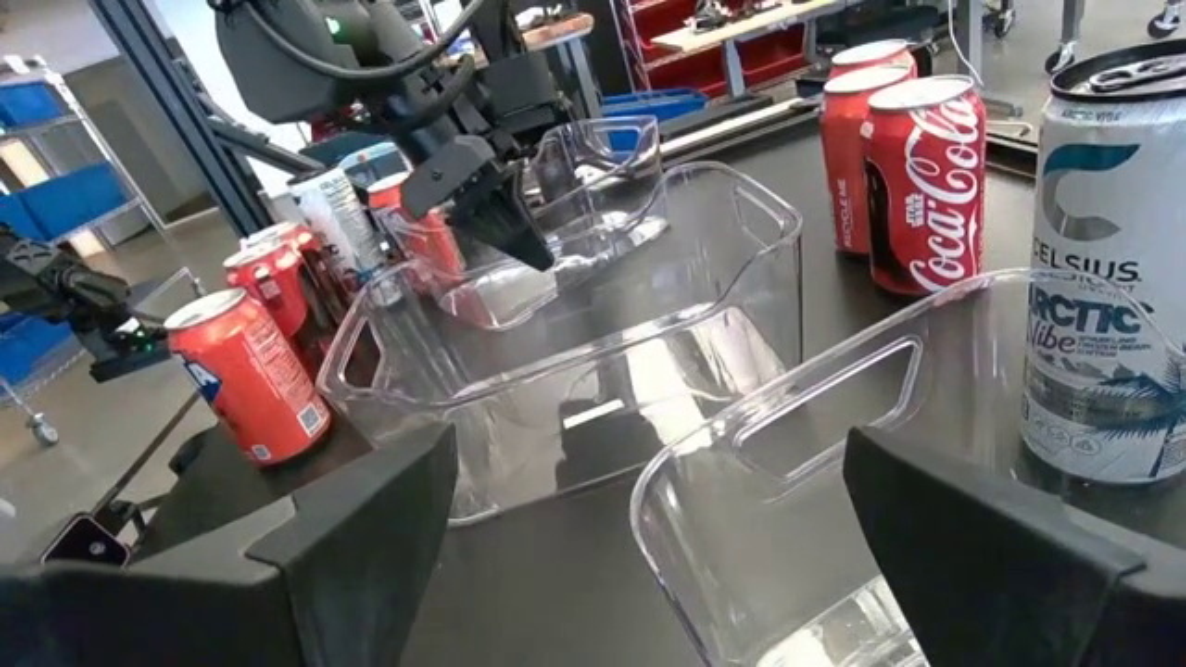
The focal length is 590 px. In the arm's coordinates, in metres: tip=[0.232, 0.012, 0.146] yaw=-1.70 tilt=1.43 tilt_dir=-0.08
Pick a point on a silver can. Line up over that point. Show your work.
Silver can: at (1107, 251)
Where the gripper would land: below the picture
Error right in the picture ≈ 0.151 m
Error up in the picture ≈ 0.097 m
Picture right, in the arm's axes = (cos(yaw), sin(yaw)) = (cos(-1.70), sin(-1.70)) = (-0.129, -0.992)
Picture up, in the arm's axes = (-sin(yaw), cos(yaw)) = (0.992, -0.129)
Move = error right × picture right + error up × picture up = 0.151 × (-0.129, -0.992) + 0.097 × (0.992, -0.129) = (0.077, -0.162) m
New position = tip + move = (0.232, 0.012) + (0.077, -0.162) = (0.309, -0.150) m
Distance to move = √(0.077² + (-0.162)²) = 0.179 m
Lined up before the move (within 0.02 m)? 0.179 ≥ 0.02, so no
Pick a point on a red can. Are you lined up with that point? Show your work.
Red can: at (921, 176)
Where the gripper would land: below the picture
Error right in the picture ≈ 0.160 m
Error up in the picture ≈ 0.249 m
Picture right, in the arm's axes = (cos(yaw), sin(yaw)) = (cos(-1.70), sin(-1.70)) = (-0.129, -0.992)
Picture up, in the arm's axes = (-sin(yaw), cos(yaw)) = (0.992, -0.129)
Move = error right × picture right + error up × picture up = 0.160 × (-0.129, -0.992) + 0.249 × (0.992, -0.129) = (0.226, -0.191) m
New position = tip + move = (0.232, 0.012) + (0.226, -0.191) = (0.458, -0.179) m
Distance to move = √(0.226² + (-0.191)²) = 0.296 m
Lined up (within 0.02 m)? 0.296 ≥ 0.02, so no
